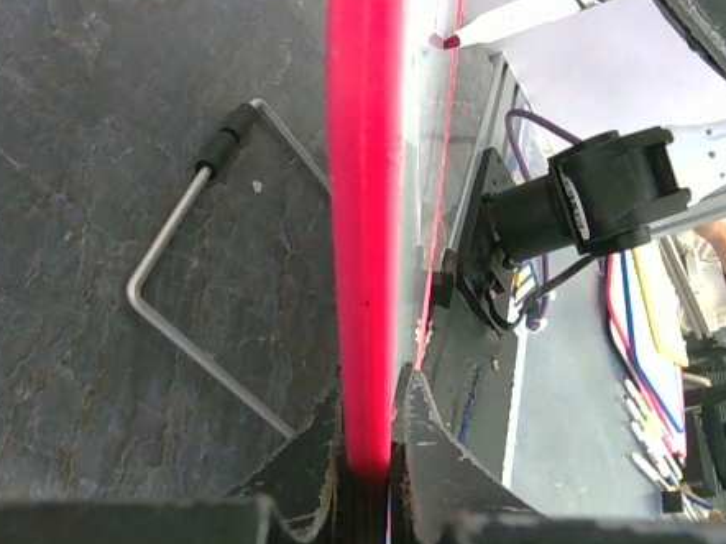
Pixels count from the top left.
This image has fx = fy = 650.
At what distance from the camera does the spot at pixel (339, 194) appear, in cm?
Approx. 6.1 cm
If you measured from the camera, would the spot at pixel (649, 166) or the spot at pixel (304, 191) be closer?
The spot at pixel (304, 191)
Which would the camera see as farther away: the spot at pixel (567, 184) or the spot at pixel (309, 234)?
The spot at pixel (567, 184)
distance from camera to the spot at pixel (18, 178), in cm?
Approx. 22.4 cm
